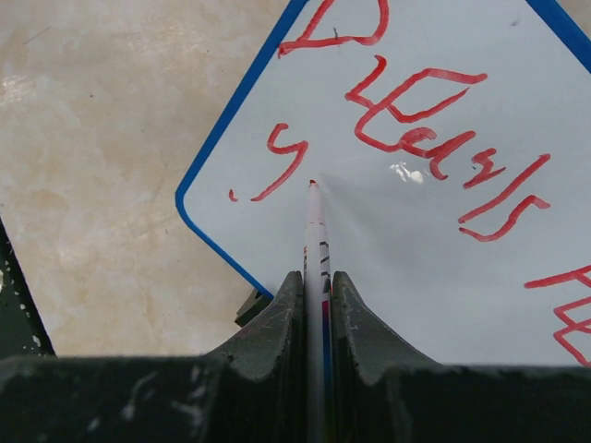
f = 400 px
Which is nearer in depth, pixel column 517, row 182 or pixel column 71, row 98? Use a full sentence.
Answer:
Comparing pixel column 517, row 182 and pixel column 71, row 98, the smaller distance from the camera belongs to pixel column 517, row 182.
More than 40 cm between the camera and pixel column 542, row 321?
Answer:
no
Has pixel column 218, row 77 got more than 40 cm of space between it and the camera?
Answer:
no
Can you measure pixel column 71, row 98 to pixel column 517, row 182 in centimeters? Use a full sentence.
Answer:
The segment joining pixel column 71, row 98 and pixel column 517, row 182 has a length of 27.5 cm.
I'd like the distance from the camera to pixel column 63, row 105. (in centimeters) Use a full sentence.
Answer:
The camera is separated from pixel column 63, row 105 by 27.6 cm.
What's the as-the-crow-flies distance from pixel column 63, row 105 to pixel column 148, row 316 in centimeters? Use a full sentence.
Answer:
A string stretched from pixel column 63, row 105 to pixel column 148, row 316 would measure 15.1 cm.
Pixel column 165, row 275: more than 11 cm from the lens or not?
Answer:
yes
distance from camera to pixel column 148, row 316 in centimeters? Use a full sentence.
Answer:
The depth of pixel column 148, row 316 is 28.2 cm.
